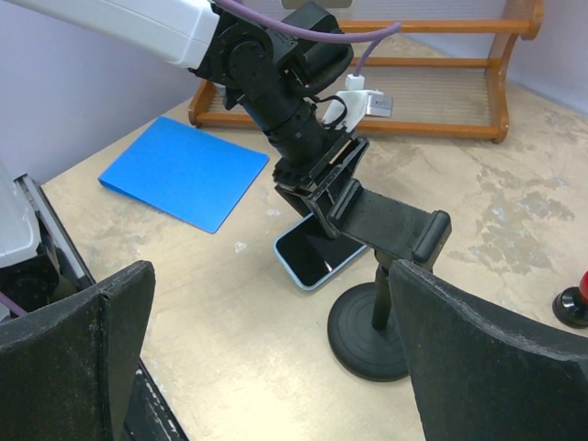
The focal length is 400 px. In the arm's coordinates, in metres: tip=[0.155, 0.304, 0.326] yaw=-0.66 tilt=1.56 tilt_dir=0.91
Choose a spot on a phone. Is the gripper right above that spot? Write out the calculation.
Phone: pixel (312, 254)
Spot straight below the gripper: (319, 433)
Gap right in the image ≈ 0.007 m
Gap up in the image ≈ 0.200 m
Image right, in the arm's axes = (cos(yaw), sin(yaw)) = (cos(-0.66), sin(-0.66)) = (0.790, -0.613)
Image up, in the arm's axes = (-sin(yaw), cos(yaw)) = (0.613, 0.790)
Move = gap right * image right + gap up * image up = 0.007 * (0.790, -0.613) + 0.200 * (0.613, 0.790) = (0.128, 0.154) m
Goal = tip + move = (0.155, 0.304) + (0.128, 0.154) = (0.283, 0.458) m
Length of the move = sqrt(0.128^2 + 0.154^2) = 0.200 m
Lined up (within 0.02 m)? 0.200 >= 0.02, so no
